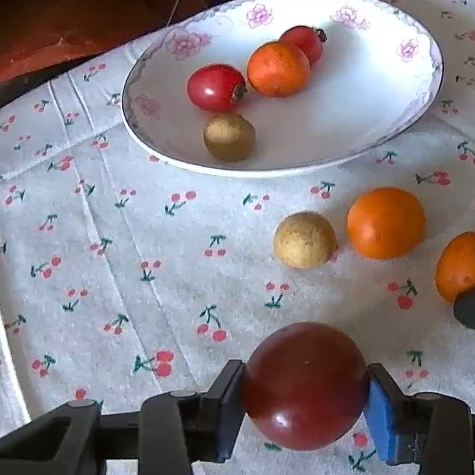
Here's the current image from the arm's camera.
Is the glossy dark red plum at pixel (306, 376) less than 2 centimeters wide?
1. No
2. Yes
1
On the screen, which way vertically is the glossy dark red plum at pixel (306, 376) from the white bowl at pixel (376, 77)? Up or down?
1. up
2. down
2
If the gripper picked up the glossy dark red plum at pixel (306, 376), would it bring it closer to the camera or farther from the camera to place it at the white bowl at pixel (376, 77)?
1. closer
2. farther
2
